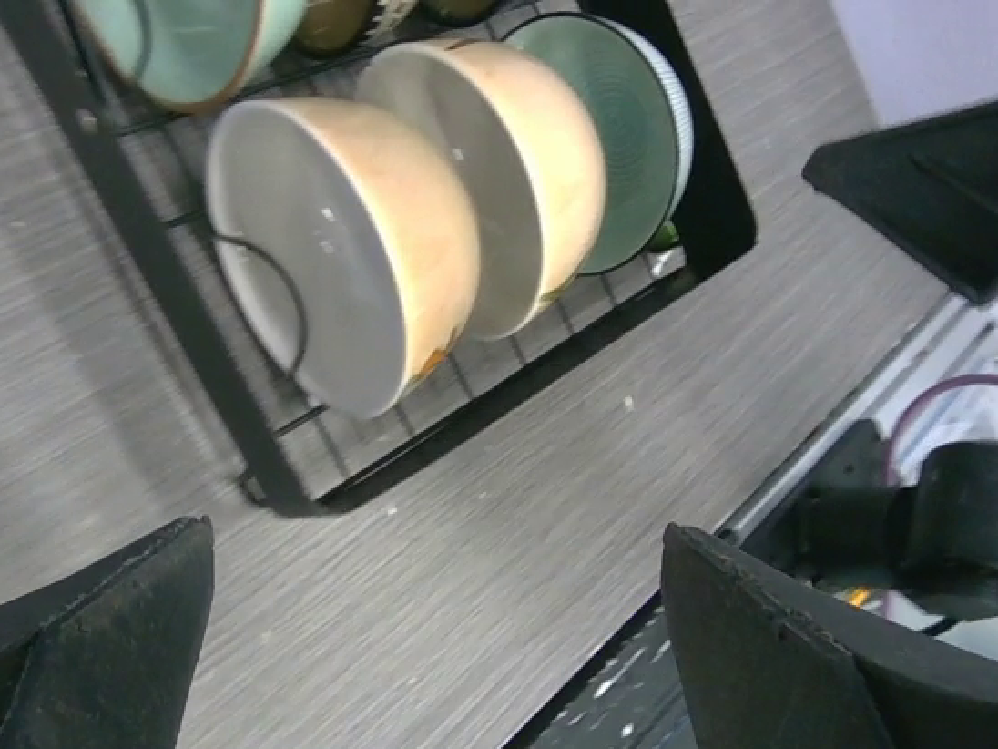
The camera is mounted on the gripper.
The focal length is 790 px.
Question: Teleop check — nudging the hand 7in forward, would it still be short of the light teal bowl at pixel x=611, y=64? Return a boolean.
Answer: True

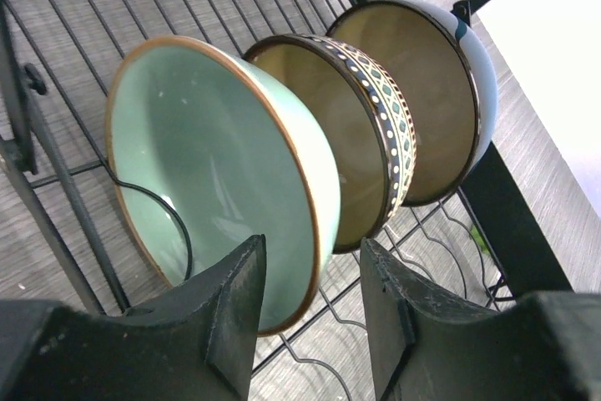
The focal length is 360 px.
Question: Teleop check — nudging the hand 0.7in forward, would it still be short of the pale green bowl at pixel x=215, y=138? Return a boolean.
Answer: True

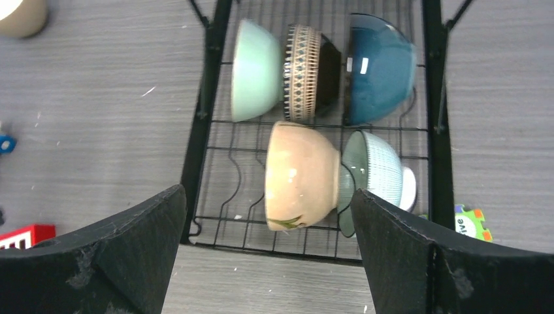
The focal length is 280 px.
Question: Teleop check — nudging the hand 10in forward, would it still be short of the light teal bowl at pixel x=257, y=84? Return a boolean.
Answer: False

